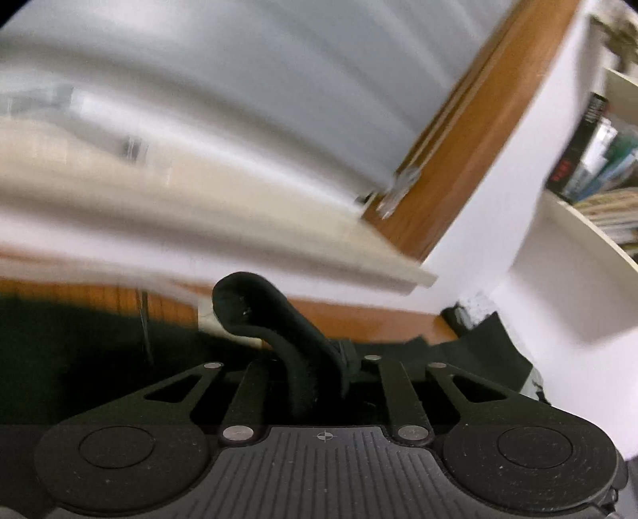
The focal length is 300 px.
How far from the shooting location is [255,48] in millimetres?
237

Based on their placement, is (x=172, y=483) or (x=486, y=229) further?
(x=486, y=229)

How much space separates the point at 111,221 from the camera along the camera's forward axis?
0.710 feet

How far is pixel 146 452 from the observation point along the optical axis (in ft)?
0.154

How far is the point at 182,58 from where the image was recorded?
0.206 m

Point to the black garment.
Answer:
[279,319]

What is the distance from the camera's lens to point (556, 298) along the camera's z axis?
29.91 inches

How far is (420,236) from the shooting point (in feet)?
1.491

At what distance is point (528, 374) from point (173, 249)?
0.844 metres

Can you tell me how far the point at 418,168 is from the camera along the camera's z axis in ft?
1.428

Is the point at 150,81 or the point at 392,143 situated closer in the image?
the point at 150,81

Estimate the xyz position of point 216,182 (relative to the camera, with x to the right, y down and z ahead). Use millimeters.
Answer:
(-97, -78, 252)

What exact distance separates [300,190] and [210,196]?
0.196 metres

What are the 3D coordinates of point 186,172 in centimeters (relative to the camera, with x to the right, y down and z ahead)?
(-12.0, -8.5, 23.5)

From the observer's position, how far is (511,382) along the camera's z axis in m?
0.601

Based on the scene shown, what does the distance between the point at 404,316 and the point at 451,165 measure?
1.039ft

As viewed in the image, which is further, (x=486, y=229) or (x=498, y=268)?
(x=498, y=268)

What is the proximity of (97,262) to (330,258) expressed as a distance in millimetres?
249
